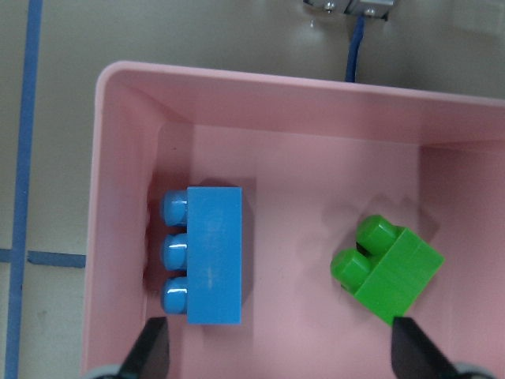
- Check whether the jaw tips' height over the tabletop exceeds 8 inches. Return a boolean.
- false
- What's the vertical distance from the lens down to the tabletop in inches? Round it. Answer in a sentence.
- It's 12 inches up.
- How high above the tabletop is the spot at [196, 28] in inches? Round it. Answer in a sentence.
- Its height is 0 inches.
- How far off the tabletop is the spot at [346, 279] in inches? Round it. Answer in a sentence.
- It's 1 inch up.
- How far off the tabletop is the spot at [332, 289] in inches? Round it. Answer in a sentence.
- Its height is 0 inches.
